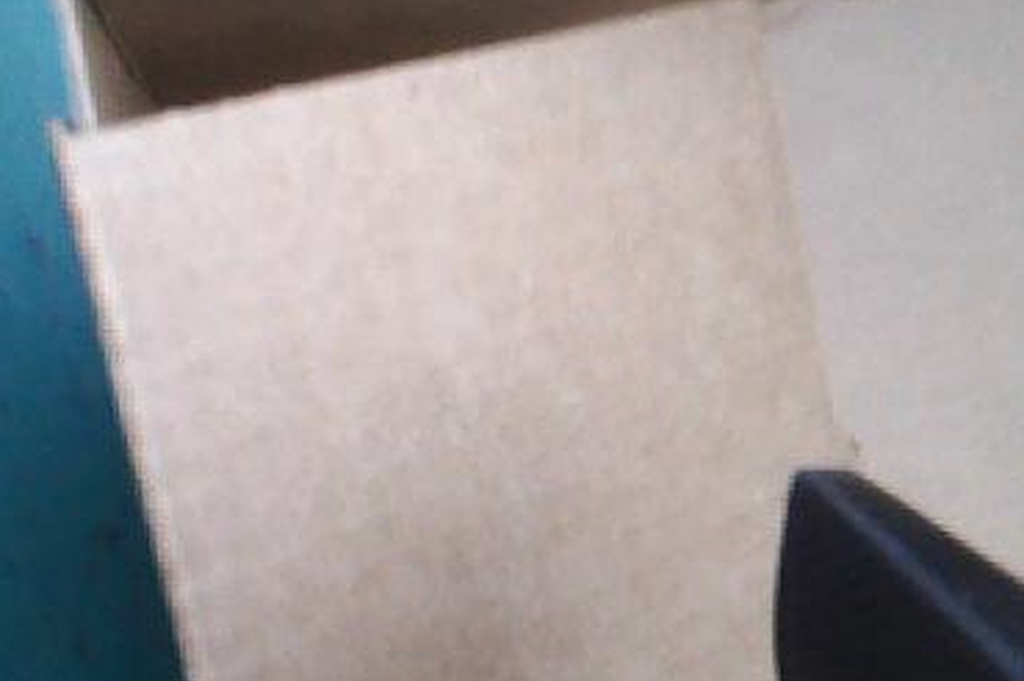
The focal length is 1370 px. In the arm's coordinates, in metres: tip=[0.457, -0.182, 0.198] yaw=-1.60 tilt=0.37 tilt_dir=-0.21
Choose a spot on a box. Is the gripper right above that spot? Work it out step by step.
Box: pixel (864, 228)
Where the gripper would land: (298, 414)
Gap right in the image ≈ 0.098 m
Gap up in the image ≈ 0.029 m
Image right, in the arm's axes = (cos(yaw), sin(yaw)) = (cos(-1.60), sin(-1.60)) = (-0.029, -1.000)
Image up, in the arm's axes = (-sin(yaw), cos(yaw)) = (1.000, -0.029)
Move = gap right × image right + gap up × image up = 0.098 × (-0.029, -1.000) + 0.029 × (1.000, -0.029) = (0.026, -0.099) m
Goal = tip + move = (0.457, -0.182) + (0.026, -0.099) = (0.483, -0.281) m
Distance to move = √(0.026² + (-0.099)²) = 0.102 m
Lined up (within 0.02 m)? 0.102 ≥ 0.02, so no
